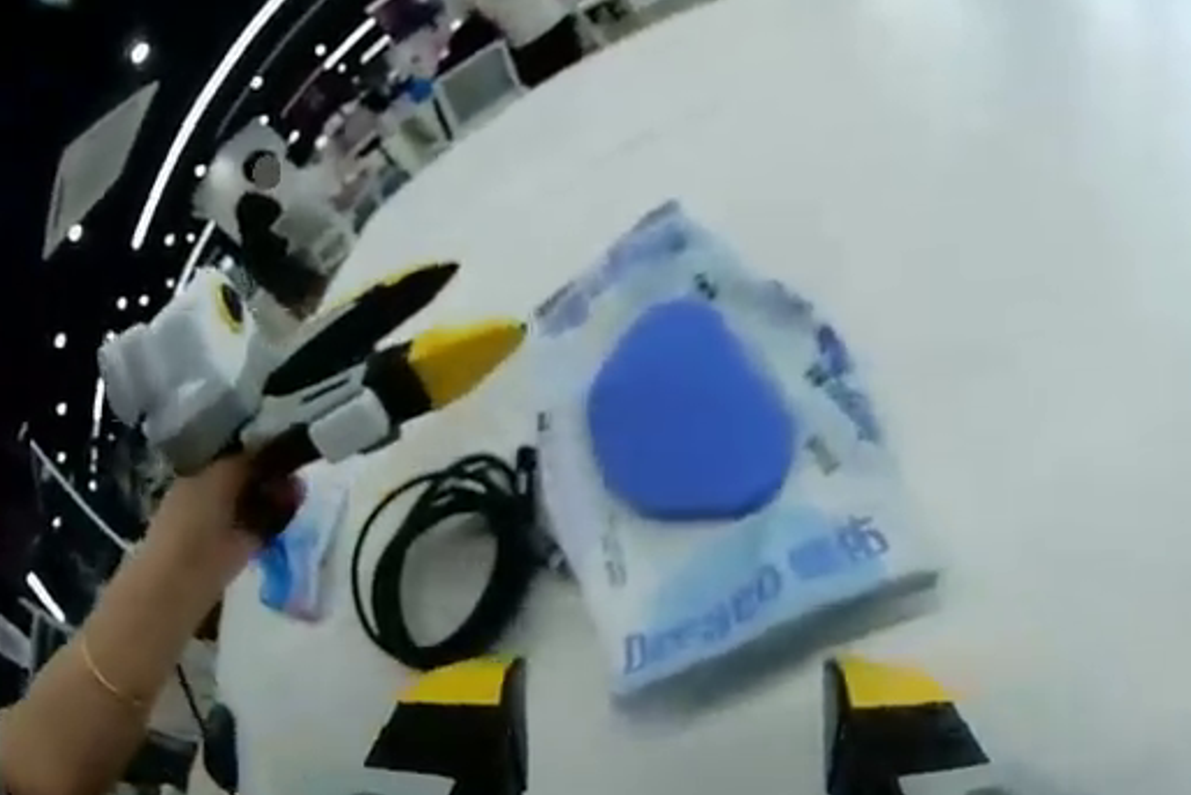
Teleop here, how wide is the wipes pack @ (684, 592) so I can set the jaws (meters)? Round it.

0.13m

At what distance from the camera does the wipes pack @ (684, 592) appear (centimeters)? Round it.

Approximately 15cm.

